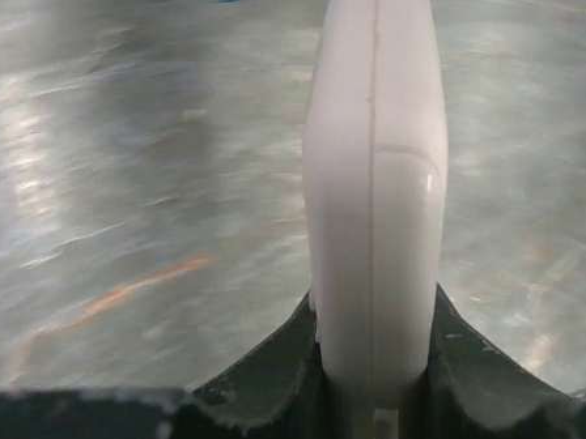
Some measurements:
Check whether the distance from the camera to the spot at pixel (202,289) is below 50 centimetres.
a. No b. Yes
b
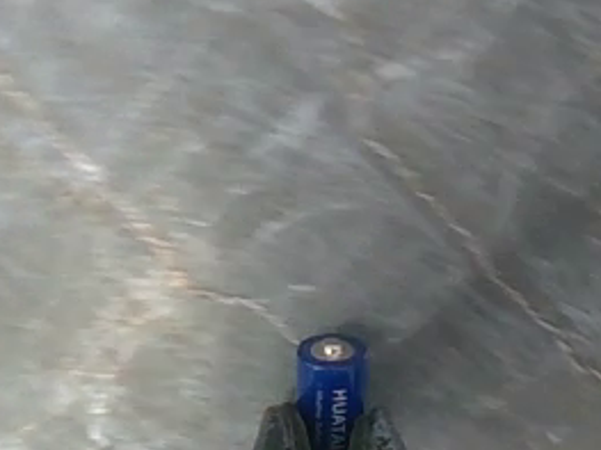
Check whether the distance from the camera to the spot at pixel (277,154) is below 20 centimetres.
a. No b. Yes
b
